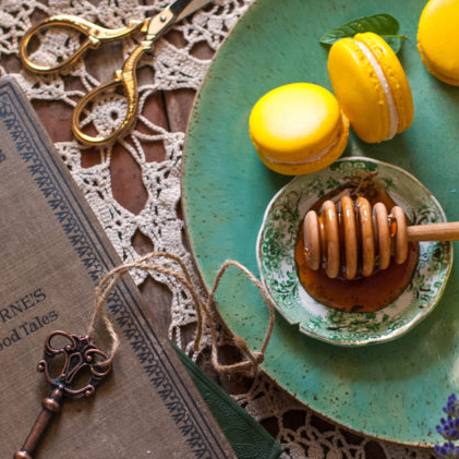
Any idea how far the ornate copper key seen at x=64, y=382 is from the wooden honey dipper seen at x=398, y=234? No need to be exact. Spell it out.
fourteen centimetres

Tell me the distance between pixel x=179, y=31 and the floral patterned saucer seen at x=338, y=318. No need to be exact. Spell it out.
fifteen centimetres

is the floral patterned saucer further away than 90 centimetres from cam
no

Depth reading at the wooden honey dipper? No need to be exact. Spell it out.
forty-nine centimetres

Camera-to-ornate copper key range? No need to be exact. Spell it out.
forty-seven centimetres

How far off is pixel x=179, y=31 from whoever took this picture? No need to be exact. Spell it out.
fifty-three centimetres

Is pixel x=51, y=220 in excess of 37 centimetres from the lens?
yes

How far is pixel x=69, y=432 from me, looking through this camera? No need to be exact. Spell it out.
forty-seven centimetres

